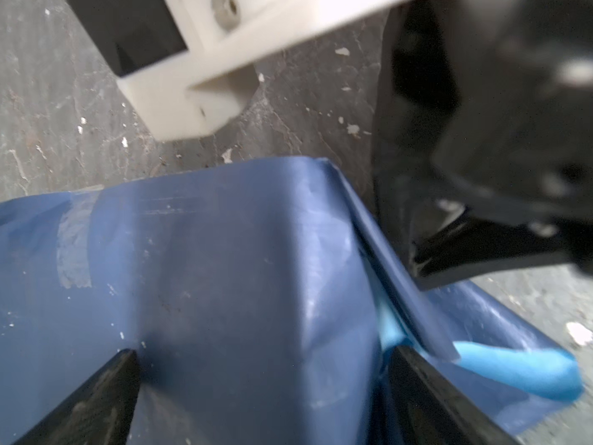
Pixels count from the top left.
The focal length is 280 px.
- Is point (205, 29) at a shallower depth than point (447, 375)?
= Yep
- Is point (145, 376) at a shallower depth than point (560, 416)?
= Yep
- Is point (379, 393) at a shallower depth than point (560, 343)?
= Yep
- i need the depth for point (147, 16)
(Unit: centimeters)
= 5.8
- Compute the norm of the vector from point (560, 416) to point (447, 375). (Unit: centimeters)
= 5.2
